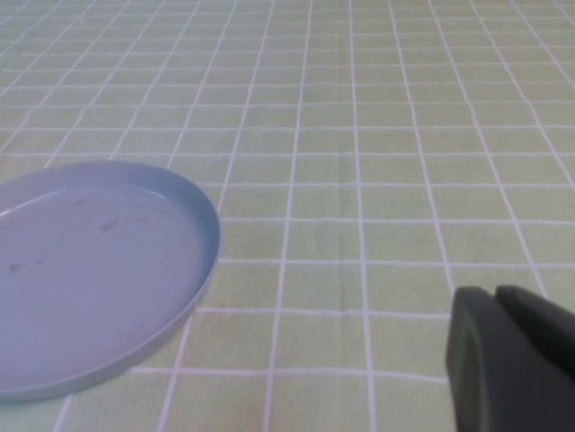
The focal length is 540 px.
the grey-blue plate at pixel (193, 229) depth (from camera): 0.367m
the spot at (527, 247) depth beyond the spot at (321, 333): 0.051m
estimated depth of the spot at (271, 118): 0.499m
